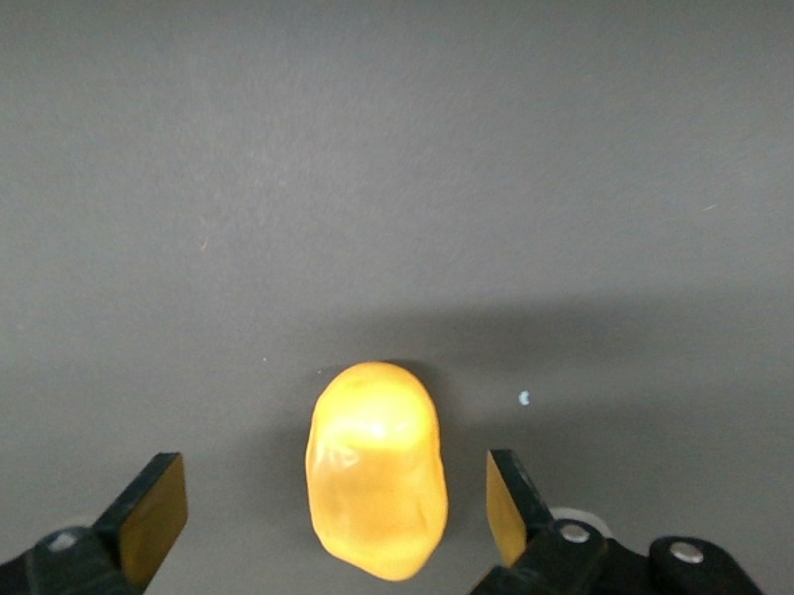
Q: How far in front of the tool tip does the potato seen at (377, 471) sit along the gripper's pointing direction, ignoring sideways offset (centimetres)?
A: 3.6 centimetres.
